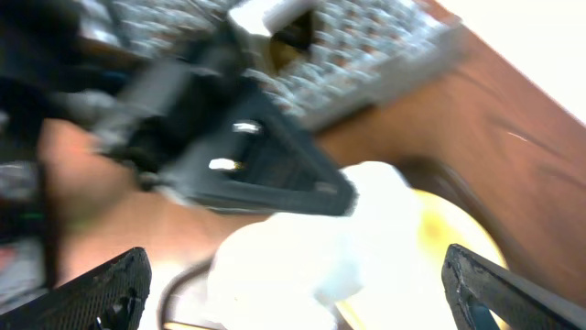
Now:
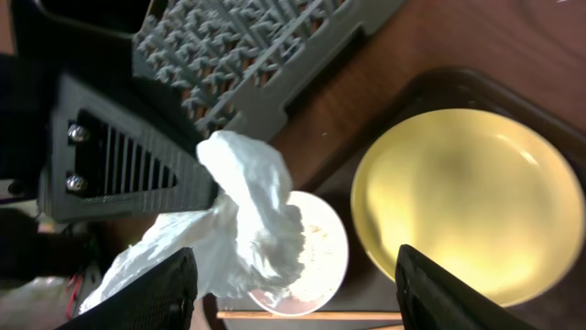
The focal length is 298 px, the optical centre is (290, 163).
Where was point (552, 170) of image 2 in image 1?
hidden
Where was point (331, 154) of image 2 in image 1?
hidden
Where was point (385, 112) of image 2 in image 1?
hidden
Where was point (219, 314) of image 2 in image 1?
[169, 325]
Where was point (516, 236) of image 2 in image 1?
hidden
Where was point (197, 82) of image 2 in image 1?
hidden
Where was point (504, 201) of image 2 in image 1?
hidden
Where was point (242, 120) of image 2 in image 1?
hidden
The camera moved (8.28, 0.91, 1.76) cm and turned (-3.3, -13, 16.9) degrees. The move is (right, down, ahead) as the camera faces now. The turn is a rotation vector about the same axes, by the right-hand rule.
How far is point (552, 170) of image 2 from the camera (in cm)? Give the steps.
Same point in image 1: hidden, so can't triangulate
Depth by eye ≈ 25.5 cm
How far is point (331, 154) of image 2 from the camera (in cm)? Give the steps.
Same point in image 1: hidden, so can't triangulate
Depth by eye ≈ 35.7 cm
